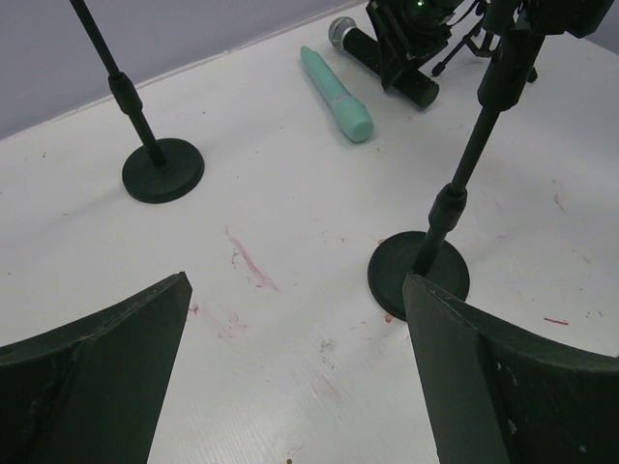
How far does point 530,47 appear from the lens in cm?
18.9

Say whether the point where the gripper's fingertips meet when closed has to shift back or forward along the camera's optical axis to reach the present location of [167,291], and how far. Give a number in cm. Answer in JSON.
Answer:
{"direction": "back", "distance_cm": 2.2}

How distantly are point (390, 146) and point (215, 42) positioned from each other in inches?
15.22

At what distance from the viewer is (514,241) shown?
444 mm

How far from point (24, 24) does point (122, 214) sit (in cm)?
29.6

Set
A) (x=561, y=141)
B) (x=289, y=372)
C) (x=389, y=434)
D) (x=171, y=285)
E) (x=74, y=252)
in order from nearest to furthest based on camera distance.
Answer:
(x=171, y=285)
(x=389, y=434)
(x=289, y=372)
(x=74, y=252)
(x=561, y=141)

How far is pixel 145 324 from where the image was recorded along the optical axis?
110 mm

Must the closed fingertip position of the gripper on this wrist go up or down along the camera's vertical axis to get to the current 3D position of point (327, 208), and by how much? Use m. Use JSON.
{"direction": "up", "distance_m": 0.055}

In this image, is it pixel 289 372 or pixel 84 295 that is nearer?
pixel 289 372

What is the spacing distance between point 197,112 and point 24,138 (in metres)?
0.27

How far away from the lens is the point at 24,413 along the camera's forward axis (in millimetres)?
64

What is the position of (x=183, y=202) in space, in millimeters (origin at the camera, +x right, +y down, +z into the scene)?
(-169, -45, 495)

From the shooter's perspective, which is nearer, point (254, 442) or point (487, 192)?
point (254, 442)

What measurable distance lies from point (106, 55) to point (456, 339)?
0.43 metres

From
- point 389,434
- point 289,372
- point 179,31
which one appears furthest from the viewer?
point 179,31

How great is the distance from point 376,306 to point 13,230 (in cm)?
46.6

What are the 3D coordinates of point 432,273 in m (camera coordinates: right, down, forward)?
(0.130, 0.039, 0.407)

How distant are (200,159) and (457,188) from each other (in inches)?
14.12

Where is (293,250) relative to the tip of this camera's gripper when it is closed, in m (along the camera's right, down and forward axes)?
(-0.016, -0.002, 0.300)

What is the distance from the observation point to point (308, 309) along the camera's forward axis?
408mm

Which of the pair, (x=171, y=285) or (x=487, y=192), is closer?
(x=171, y=285)

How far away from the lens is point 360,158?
526 mm

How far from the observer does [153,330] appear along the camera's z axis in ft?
0.38

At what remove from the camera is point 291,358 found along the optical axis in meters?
0.38

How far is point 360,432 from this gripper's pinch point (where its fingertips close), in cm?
25.5

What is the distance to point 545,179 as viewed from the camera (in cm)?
49.4

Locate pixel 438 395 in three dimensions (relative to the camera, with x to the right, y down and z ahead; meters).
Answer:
(0.037, 0.046, 0.110)
